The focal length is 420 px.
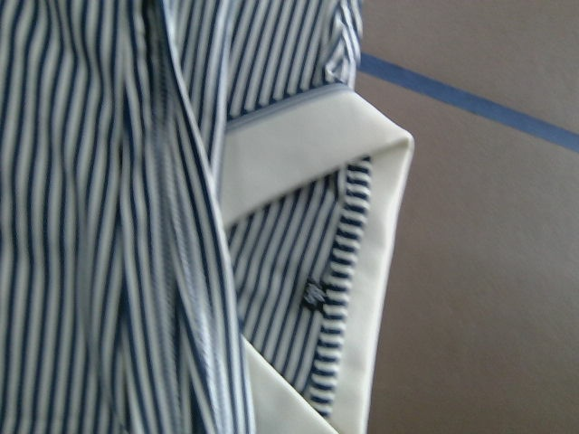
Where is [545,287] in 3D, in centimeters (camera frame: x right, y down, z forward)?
(14.9, 4.2, 24.5)

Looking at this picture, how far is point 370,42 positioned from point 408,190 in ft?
0.26

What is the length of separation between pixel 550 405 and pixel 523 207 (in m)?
0.12

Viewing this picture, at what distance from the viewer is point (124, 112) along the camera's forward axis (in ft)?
0.59

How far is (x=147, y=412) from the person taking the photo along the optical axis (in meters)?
0.18

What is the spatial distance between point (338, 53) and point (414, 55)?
1.93 inches

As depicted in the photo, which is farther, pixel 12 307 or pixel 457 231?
pixel 457 231

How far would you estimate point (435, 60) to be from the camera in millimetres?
227

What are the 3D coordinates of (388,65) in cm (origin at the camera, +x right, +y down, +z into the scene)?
(5.2, -7.9, 22.1)

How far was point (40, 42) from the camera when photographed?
0.573 ft

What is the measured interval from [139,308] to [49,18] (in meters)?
0.13

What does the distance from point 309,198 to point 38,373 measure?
0.14 metres

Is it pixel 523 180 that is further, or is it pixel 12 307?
pixel 523 180

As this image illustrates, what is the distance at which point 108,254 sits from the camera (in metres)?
0.18

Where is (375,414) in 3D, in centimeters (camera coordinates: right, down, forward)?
(4.5, 10.5, 22.0)

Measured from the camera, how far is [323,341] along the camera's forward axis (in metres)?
0.20

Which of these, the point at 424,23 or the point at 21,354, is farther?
the point at 424,23

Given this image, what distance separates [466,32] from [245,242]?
16.9 cm

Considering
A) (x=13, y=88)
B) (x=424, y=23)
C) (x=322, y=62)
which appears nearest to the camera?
(x=13, y=88)

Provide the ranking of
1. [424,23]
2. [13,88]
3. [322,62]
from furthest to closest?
[424,23] → [322,62] → [13,88]

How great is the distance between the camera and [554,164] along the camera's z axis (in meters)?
0.25

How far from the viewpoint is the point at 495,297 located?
237 mm

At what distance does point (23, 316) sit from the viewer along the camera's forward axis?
0.17 metres
